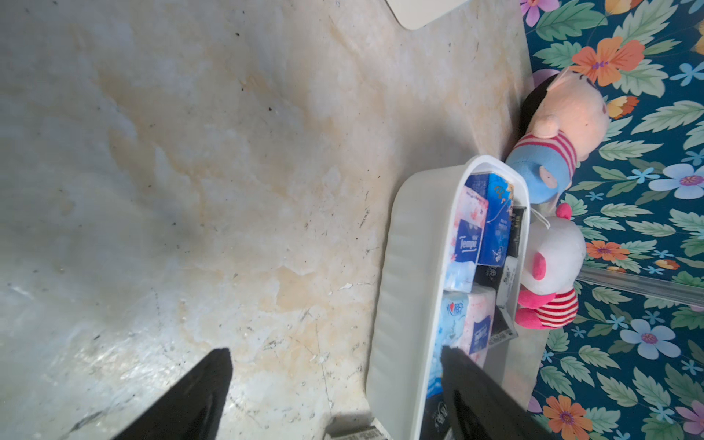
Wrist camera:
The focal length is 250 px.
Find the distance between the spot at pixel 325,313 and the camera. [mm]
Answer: I'd say 190 millimetres.
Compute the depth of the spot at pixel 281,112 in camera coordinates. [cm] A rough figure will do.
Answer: 15 centimetres, roughly.
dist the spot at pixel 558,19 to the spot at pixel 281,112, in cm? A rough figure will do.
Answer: ~46 centimetres
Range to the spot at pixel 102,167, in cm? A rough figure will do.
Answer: About 11 centimetres.
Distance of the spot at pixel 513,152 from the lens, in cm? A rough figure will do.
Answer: Roughly 34 centimetres.
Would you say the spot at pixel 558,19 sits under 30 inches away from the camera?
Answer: yes
